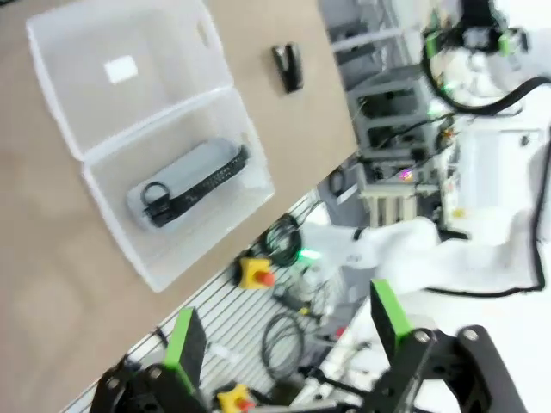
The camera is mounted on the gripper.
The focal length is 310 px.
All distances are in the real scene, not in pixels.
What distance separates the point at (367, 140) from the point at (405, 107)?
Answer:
Roughly 18.8 inches in a straight line.
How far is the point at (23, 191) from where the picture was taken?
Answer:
The camera is 12.9 inches from the point at (23, 191).
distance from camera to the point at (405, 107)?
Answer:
I'd estimate 94.0 inches.
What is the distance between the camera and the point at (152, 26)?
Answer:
That's 17.5 inches.
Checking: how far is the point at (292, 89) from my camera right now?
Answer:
27.3 inches or so.
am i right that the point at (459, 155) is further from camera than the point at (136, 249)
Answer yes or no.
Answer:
Yes.
